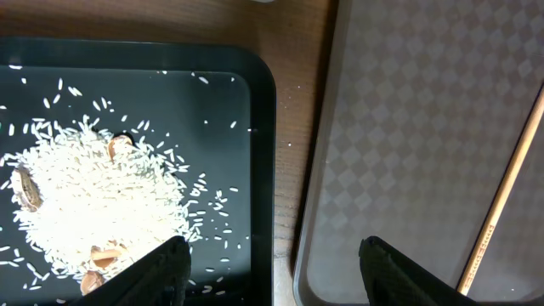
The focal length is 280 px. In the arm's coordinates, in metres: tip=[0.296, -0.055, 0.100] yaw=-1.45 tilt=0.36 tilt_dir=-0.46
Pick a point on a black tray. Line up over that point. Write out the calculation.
Black tray: pixel (255, 170)
Going straight down, the gripper lands at: (242, 177)
Error right in the image: about 0.009 m
Error up in the image: about 0.006 m
Image right, in the arm's axes = (cos(yaw), sin(yaw)) = (cos(-1.45), sin(-1.45)) = (0.121, -0.993)
Image up, in the arm's axes = (-sin(yaw), cos(yaw)) = (0.993, 0.121)
Move = error right * image right + error up * image up = 0.009 * (0.121, -0.993) + 0.006 * (0.993, 0.121) = (0.007, -0.008) m
New position = tip + move = (0.296, -0.055) + (0.007, -0.008) = (0.303, -0.063) m
Length of the move = sqrt(0.007^2 + (-0.008)^2) = 0.011 m
Lined up before moving (within 0.02 m)? 0.011 < 0.02, so yes
